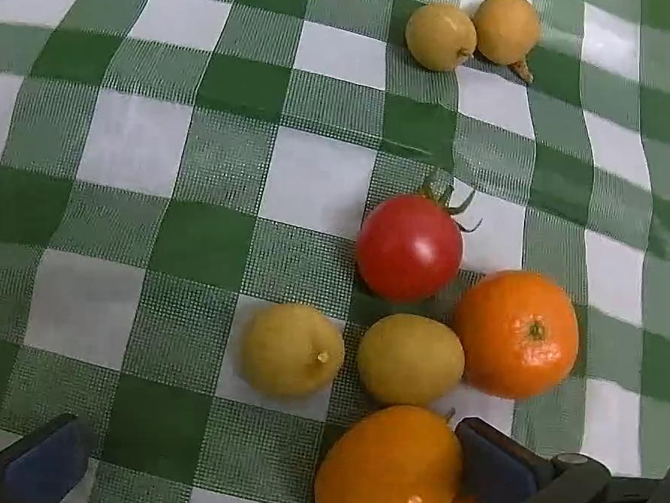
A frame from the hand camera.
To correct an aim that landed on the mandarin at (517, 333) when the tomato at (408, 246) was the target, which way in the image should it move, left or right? left
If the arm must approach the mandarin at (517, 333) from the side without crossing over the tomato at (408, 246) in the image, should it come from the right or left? right
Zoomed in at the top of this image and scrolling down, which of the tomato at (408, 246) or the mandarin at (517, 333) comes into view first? the tomato
